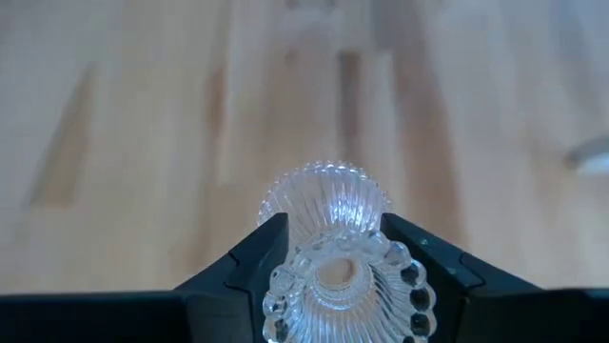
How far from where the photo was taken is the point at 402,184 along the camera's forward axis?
0.219m

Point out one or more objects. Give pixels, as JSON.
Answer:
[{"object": "ribbed clear glass holder", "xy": [328, 204]}]

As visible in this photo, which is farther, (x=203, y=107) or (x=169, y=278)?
(x=203, y=107)

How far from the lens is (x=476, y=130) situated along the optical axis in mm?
234

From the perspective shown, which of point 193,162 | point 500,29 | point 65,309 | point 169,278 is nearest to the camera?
point 65,309

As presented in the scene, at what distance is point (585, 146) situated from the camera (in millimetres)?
228

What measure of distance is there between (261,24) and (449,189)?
195mm

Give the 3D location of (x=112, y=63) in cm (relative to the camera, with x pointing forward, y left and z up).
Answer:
(23.5, 15.3, 8.3)

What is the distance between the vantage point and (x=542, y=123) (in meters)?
0.238

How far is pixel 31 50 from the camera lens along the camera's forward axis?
0.770ft

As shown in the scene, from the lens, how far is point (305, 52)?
24.6cm

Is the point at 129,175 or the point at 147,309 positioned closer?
the point at 147,309

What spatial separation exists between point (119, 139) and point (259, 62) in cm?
11.7

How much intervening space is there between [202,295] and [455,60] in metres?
0.271

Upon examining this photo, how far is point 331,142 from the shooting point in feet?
0.740

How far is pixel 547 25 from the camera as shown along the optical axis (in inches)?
10.40

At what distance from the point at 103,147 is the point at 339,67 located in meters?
0.183

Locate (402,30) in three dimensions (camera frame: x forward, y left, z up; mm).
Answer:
(256, -77, 118)
